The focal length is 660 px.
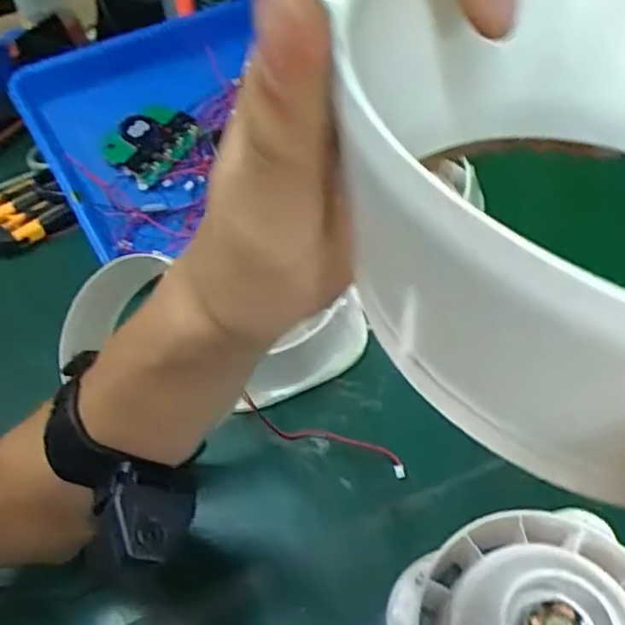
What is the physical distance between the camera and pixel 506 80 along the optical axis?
167mm

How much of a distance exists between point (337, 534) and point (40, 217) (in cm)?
37.4

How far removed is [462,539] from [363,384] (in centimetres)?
14.5

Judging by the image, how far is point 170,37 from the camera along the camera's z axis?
63.5 cm

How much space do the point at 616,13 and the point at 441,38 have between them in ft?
0.130

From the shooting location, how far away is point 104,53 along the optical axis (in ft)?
2.063

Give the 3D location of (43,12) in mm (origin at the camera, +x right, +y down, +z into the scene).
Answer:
(-290, -324, 717)

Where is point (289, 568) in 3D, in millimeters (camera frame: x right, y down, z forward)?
(-14, 157, 408)

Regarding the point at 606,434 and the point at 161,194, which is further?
the point at 161,194

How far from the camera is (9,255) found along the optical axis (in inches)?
22.94

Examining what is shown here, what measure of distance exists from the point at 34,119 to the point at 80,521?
0.396 metres

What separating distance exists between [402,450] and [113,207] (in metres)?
0.326

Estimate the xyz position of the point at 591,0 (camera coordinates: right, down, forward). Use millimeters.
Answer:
(63, -70, 149)

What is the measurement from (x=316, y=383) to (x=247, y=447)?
0.071m

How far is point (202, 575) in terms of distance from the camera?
405mm

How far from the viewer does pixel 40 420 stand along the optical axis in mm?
339

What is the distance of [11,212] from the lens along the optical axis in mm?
589

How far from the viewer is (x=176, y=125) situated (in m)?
0.615

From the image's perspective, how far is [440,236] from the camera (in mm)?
89

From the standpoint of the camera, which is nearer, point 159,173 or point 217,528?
point 217,528

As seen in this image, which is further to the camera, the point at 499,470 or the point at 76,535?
the point at 499,470

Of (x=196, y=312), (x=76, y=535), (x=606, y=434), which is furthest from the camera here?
(x=76, y=535)

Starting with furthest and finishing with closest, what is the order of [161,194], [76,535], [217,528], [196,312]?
[161,194] → [217,528] → [76,535] → [196,312]
